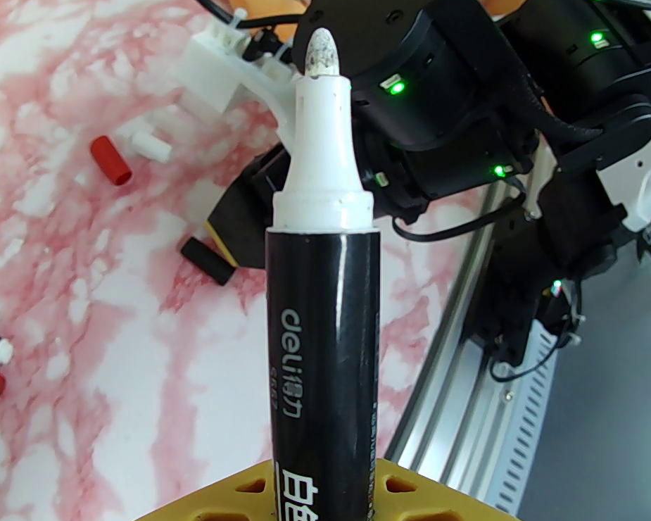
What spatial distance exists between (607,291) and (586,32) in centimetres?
48.0

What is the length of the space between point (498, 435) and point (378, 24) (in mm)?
337

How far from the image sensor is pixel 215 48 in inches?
9.07

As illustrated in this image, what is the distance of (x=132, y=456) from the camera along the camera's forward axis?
0.789 ft

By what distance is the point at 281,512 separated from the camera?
0.060m

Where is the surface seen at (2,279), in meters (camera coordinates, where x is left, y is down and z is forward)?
(0.204, 0.014, 0.246)

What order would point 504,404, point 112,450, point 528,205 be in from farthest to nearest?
point 528,205
point 504,404
point 112,450

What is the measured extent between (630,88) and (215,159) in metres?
0.296

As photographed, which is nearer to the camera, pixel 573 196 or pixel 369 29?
pixel 369 29

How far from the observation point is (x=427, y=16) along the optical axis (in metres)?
0.136

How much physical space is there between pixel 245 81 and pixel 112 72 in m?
0.198

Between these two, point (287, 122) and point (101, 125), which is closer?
point (287, 122)

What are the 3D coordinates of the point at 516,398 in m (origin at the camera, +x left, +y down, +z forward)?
(-0.170, 0.124, 0.387)

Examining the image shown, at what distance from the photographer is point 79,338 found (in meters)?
0.257

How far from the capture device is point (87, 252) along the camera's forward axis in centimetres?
28.3

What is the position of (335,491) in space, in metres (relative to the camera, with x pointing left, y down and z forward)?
(-0.001, 0.030, 0.057)

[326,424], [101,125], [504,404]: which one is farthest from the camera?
[504,404]

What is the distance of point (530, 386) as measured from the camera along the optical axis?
15.77 inches

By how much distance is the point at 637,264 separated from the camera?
0.619 meters

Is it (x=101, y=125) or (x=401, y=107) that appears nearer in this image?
(x=401, y=107)

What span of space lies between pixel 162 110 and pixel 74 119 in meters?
0.075

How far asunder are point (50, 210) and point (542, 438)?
443mm

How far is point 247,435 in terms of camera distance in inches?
10.94
